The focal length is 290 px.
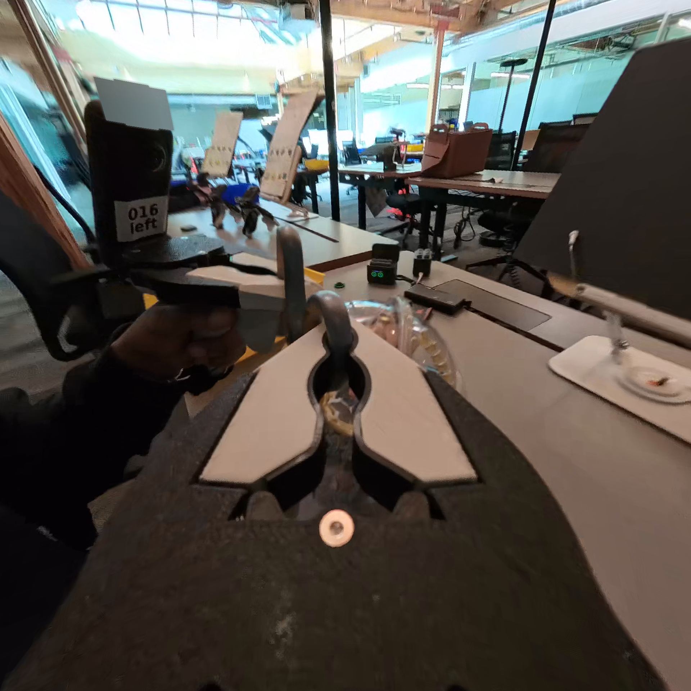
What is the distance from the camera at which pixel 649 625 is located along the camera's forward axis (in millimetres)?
232

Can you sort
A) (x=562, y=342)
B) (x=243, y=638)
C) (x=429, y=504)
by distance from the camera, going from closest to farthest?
(x=243, y=638) < (x=429, y=504) < (x=562, y=342)

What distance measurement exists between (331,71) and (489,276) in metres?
1.83

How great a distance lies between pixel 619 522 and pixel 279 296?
15.56 inches

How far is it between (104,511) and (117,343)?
105.2cm

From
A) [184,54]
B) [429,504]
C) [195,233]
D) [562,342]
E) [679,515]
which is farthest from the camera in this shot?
[184,54]

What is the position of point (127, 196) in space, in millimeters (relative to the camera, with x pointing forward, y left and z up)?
(191, 143, 98)

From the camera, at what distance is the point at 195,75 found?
4.98 meters

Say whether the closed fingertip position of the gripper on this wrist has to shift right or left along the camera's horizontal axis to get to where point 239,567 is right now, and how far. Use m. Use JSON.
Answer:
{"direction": "left", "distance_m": 0.017}

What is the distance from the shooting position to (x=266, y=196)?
4.448 feet

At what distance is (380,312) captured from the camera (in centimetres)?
24.3

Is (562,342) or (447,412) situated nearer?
(447,412)

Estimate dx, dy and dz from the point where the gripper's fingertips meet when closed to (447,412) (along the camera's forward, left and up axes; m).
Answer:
(-0.072, -0.029, -0.033)

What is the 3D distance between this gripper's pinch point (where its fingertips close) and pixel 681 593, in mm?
375

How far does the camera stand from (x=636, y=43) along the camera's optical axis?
455.0cm

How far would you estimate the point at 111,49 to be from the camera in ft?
14.93

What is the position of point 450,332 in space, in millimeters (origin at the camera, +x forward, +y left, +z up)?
(581, -211, 26)

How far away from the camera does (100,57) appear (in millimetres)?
4556

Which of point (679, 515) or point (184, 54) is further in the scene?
point (184, 54)

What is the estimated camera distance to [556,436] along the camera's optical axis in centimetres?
37.6

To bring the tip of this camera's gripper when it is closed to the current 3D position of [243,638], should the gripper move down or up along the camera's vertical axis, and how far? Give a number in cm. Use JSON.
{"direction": "down", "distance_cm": 5.5}

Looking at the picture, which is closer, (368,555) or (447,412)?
(368,555)

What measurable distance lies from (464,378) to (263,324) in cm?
37.4

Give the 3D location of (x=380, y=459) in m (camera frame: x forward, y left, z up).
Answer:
(0.069, -0.008, -0.027)

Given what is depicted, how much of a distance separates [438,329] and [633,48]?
7516 millimetres

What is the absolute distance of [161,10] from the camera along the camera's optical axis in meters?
4.49

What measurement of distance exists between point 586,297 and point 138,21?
24.025 feet
